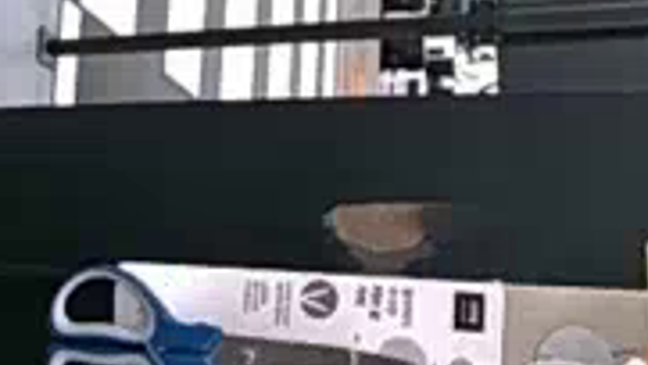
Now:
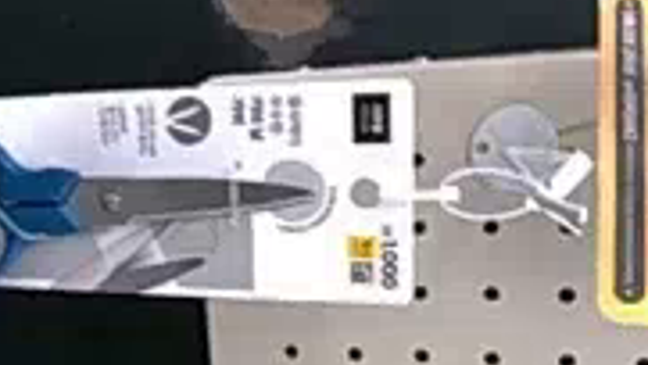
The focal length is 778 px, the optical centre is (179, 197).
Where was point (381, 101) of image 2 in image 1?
[477, 299]
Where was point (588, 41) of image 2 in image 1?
[635, 281]
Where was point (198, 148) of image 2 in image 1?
[325, 322]
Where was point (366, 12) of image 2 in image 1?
[447, 240]
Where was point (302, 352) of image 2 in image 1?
out of view
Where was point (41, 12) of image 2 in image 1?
[176, 208]
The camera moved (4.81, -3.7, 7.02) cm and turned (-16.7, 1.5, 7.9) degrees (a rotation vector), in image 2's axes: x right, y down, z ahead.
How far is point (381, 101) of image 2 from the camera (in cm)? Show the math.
Match in image 1: (477, 299)
Lens distortion: small
Without the rotation = (477, 299) rotated by (16.7, -1.5, -7.9) degrees = (453, 30)
Shift in x = 453 - 381 = 72 px
Pixels from centre = 453 - 179 = 274 px
Depth = (focal length · move right - pixels from centre · move ahead) / shift = (778 · 4.81 - 274 · 7.02) / 72 = (3742.18 - 1923.48) / 72 = 1818.7 / 72 = 25.3 cm
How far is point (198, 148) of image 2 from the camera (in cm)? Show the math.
Match in image 1: (325, 322)
Lens distortion: small
Without the rotation = (325, 322) rotated by (16.7, -1.5, -7.9) degrees = (304, 74)
Shift in x = 304 - 198 = 106 px
Pixels from centre = 304 - 179 = 125 px
Depth = (focal length · move right - pixels from centre · move ahead) / shift = (778 · 4.81 - 125 · 7.02) / 106 = (3742.18 - 877.5) / 106 = 2864.68 / 106 = 27.0 cm
